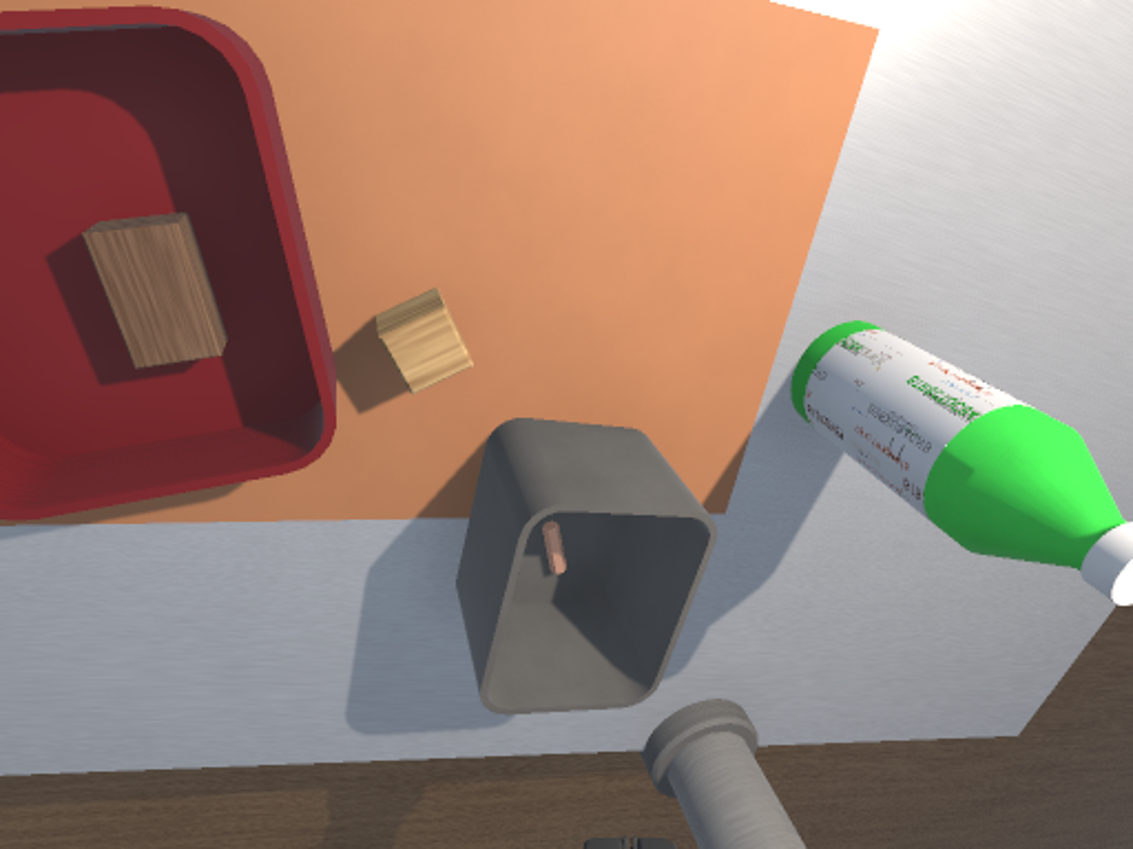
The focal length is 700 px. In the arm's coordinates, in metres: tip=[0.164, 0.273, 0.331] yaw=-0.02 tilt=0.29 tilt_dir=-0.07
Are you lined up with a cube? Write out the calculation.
Cube: pixel (423, 341)
Where the gripper would land: (439, 322)
Gap right in the image ≈ -0.008 m
Gap up in the image ≈ -0.008 m
Image right, in the arm's axes = (cos(yaw), sin(yaw)) = (cos(-0.02), sin(-0.02)) = (1.000, -0.020)
Image up, in the arm's axes = (-sin(yaw), cos(yaw)) = (0.020, 1.000)
Move = gap right · image right + gap up · image up = -0.008 · (1.000, -0.020) + (-0.008) · (0.020, 1.000) = (-0.008, -0.008) m
Target = tip + move = (0.164, 0.273) + (-0.008, -0.008) = (0.156, 0.265) m
Length of the move = √((-0.008)² + (-0.008)²) = 0.011 m
Lined up (within 0.02 m)? 0.011 < 0.02, so yes
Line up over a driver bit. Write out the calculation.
Driver bit: pixel (554, 547)
Where the gripper would land: (439, 322)
Gap right in the image ≈ 0.058 m
Gap up in the image ≈ -0.150 m
Image right, in the arm's axes = (cos(yaw), sin(yaw)) = (cos(-0.02), sin(-0.02)) = (1.000, -0.020)
Image up, in the arm's axes = (-sin(yaw), cos(yaw)) = (0.020, 1.000)
Move = gap right · image right + gap up · image up = 0.058 · (1.000, -0.020) + (-0.150) · (0.020, 1.000) = (0.055, -0.151) m
Target = tip + move = (0.164, 0.273) + (0.055, -0.151) = (0.219, 0.122) m
Length of the move = √(0.055² + (-0.151)²) = 0.161 m
Lined up before moving (within 0.02 m)? 0.161 ≥ 0.02, so no
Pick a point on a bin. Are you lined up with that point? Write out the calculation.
Bin: pixel (605, 580)
Where the gripper would land: (439, 322)
Gap right in the image ≈ 0.094 m
Gap up in the image ≈ -0.190 m
Image right, in the arm's axes = (cos(yaw), sin(yaw)) = (cos(-0.02), sin(-0.02)) = (1.000, -0.020)
Image up, in the arm's axes = (-sin(yaw), cos(yaw)) = (0.020, 1.000)
Move = gap right · image right + gap up · image up = 0.094 · (1.000, -0.020) + (-0.190) · (0.020, 1.000) = (0.090, -0.192) m
Target = tip + move = (0.164, 0.273) + (0.090, -0.192) = (0.254, 0.081) m
Length of the move = √(0.090² + (-0.192)²) = 0.212 m
Lined up (within 0.02 m)? 0.212 ≥ 0.02, so no
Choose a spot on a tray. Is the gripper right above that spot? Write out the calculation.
Tray: pixel (133, 160)
Where the gripper would land: (439, 322)
Gap right in the image ≈ -0.110 m
Gap up in the image ≈ 0.067 m
Image right, in the arm's axes = (cos(yaw), sin(yaw)) = (cos(-0.02), sin(-0.02)) = (1.000, -0.020)
Image up, in the arm's axes = (-sin(yaw), cos(yaw)) = (0.020, 1.000)
Move = gap right · image right + gap up · image up = -0.110 · (1.000, -0.020) + 0.067 · (0.020, 1.000) = (-0.109, 0.069) m
Target = tip + move = (0.164, 0.273) + (-0.109, 0.069) = (0.055, 0.342) m
Length of the move = √((-0.109)² + 0.069²) = 0.129 m
Lined up (within 0.02 m)? 0.129 ≥ 0.02, so no
